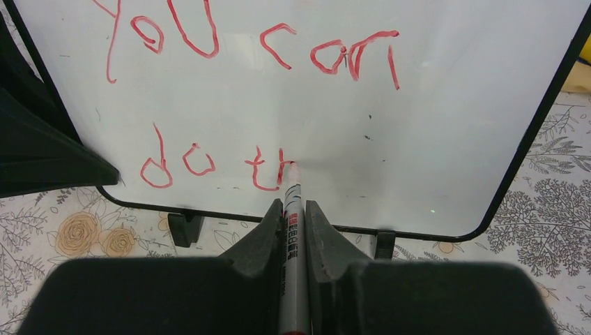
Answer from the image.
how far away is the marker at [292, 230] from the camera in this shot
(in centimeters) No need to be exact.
12cm or so.

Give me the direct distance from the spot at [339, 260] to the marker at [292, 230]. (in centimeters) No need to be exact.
Roughly 4cm in a straight line.

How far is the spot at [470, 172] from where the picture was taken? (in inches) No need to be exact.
That's 8in.

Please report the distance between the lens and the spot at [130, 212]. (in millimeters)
Estimated at 270mm.

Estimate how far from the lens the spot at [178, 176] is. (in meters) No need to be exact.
It's 0.22m away.

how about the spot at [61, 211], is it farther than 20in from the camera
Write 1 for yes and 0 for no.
0

